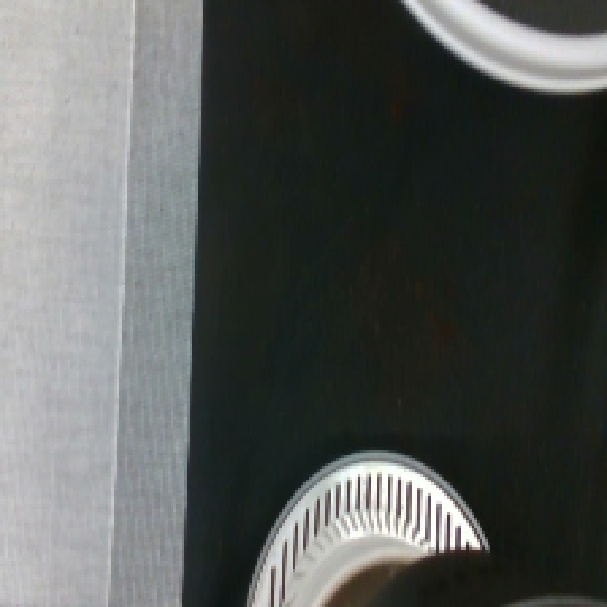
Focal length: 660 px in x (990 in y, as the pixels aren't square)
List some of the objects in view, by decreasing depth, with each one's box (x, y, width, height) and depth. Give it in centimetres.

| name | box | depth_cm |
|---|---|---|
| white cloth | [0, 0, 203, 607] | 40.8 |
| white slotted round rim | [401, 0, 206, 92] | 40.3 |
| white slotted round rim | [247, 453, 241, 154] | 37.3 |

